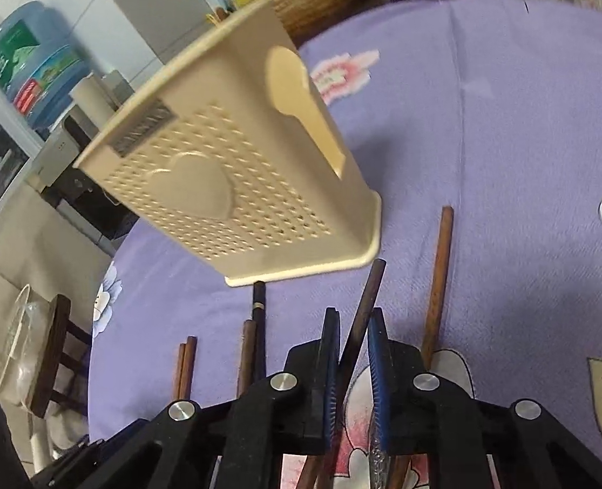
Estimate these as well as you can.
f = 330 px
<question>How far does the camera sit from the point at (427, 258)?</question>
<answer>0.182 meters.</answer>
<question>Relative to the camera, is the point at (382, 217) nearer than the point at (112, 273)? Answer yes or no.</question>
<answer>Yes.</answer>
<question>am i right that the point at (398, 297) is further from camera than the point at (598, 443)
Answer yes or no.</question>
<answer>Yes.</answer>
<question>In this picture, how far from the camera is the point at (329, 471)?</question>
<answer>0.139 meters.</answer>
<question>How far does the camera sit from the point at (474, 95)?</question>
<answer>0.235 meters.</answer>
<question>Measure how far the point at (598, 443) and the point at (329, 471) are from each other.</question>
<answer>0.129 meters.</answer>
